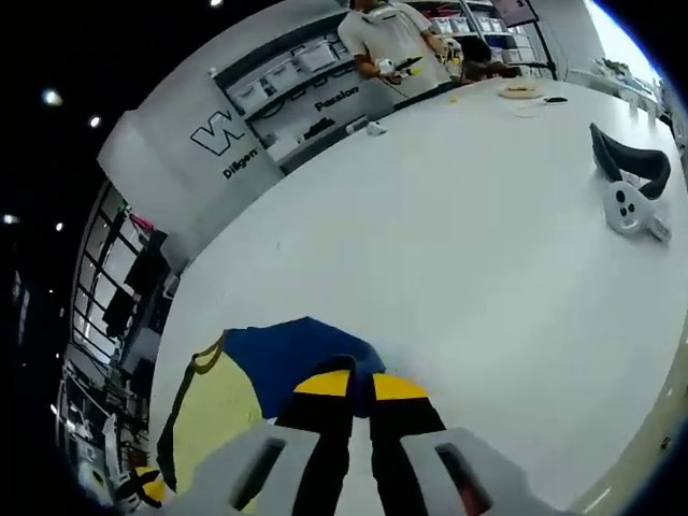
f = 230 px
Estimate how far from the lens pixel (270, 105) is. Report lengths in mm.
About 1872mm.
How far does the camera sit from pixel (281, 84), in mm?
Depth: 1401mm.
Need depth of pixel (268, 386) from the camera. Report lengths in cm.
Pixel (268, 386) sits about 25.4cm away.
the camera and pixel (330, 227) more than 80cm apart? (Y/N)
N
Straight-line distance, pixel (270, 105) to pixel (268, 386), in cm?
I get 265.9cm.
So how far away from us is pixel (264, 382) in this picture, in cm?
It's about 26.1cm away.
